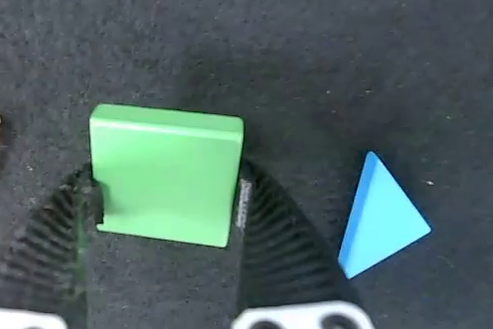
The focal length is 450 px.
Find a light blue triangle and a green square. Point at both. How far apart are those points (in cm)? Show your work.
Light blue triangle: pixel (384, 222), depth: about 14.9 cm
Green square: pixel (165, 166), depth: about 11.9 cm
Offset in the image plane: about 7.4 cm
Depth offset = 14.9 - 11.9 = 3.0 cm
Straight-line distance = sqrt(offset in the image plane^2 + depth offset^2) = sqrt(7.4^2 + 3.0^2) = 8.0 cm
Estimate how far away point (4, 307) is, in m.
0.081
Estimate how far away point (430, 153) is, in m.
0.148
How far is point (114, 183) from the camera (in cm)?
12.4
